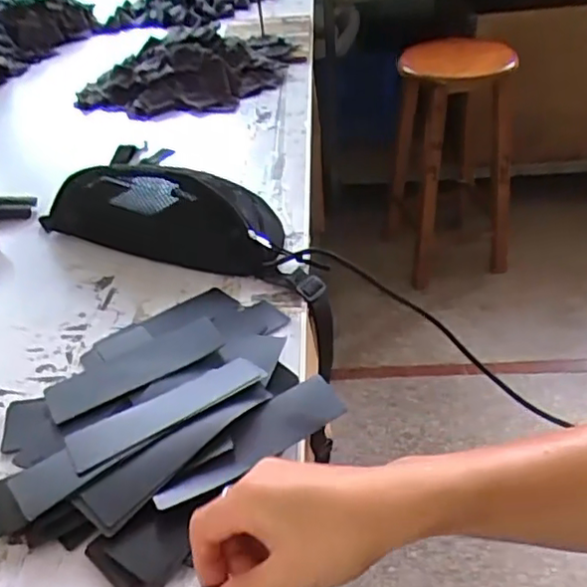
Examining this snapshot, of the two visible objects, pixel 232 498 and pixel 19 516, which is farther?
pixel 19 516

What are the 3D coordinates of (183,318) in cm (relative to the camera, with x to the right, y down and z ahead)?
(-10.2, 2.4, 58.0)

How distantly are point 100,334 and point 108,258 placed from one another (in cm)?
11.3

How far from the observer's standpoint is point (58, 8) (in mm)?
1333

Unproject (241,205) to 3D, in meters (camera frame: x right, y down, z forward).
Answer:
(-0.055, -0.093, 0.660)

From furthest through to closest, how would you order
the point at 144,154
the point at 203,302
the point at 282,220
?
1. the point at 144,154
2. the point at 282,220
3. the point at 203,302

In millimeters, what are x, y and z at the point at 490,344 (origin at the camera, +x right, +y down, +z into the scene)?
(505, 131, 1592)

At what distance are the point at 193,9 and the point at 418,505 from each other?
1.32 metres

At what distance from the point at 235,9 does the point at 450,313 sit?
0.92 meters

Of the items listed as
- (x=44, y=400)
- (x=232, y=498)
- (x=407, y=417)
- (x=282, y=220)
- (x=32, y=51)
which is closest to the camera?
(x=232, y=498)

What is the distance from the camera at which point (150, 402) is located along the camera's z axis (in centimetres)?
49.4

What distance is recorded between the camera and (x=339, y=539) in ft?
1.06

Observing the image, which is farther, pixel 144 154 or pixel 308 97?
pixel 308 97

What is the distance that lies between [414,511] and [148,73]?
0.89 metres

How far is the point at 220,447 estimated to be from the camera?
0.44 metres

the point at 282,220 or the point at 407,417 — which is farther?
the point at 407,417

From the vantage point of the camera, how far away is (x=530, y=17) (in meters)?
1.52

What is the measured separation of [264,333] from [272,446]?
138 millimetres

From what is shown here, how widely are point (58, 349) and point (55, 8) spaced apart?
1.05m

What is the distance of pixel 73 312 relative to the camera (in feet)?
2.02

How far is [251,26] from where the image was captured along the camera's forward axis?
1232 millimetres

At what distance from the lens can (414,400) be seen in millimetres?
1509

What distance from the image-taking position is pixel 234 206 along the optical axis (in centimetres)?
63.2
